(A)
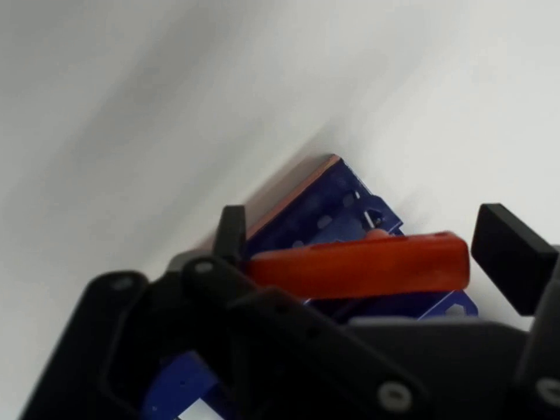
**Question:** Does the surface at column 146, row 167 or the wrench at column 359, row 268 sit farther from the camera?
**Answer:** The surface at column 146, row 167

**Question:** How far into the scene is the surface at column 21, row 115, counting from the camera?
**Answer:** Around 23.1cm

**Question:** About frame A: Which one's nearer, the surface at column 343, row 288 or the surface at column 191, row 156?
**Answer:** The surface at column 343, row 288

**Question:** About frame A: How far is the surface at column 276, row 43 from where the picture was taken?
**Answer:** Around 23.0cm

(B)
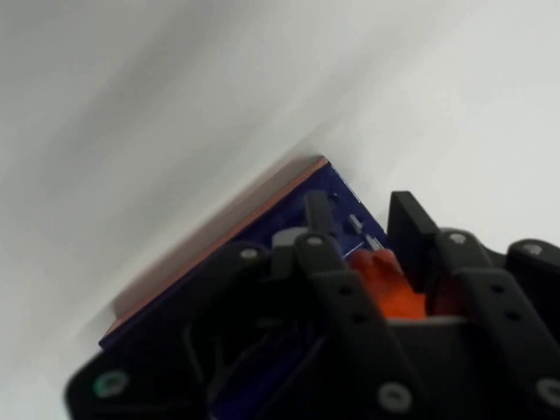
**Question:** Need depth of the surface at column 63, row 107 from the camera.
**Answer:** Around 23.5cm

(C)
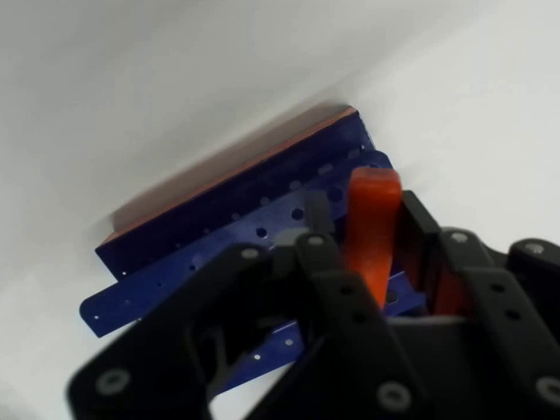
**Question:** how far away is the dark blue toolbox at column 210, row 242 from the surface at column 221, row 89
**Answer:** Around 9.0cm

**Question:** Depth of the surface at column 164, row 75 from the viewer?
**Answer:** Around 24.2cm

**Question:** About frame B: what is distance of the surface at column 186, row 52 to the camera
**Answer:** Around 23.0cm

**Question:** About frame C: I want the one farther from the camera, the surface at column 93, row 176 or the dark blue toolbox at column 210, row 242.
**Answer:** The surface at column 93, row 176

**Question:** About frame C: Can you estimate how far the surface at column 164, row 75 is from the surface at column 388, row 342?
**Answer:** Around 20.9cm

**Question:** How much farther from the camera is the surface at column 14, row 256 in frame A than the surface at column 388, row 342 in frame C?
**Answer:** 17.2cm

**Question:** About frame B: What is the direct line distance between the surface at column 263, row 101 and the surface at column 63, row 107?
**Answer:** Around 10.8cm

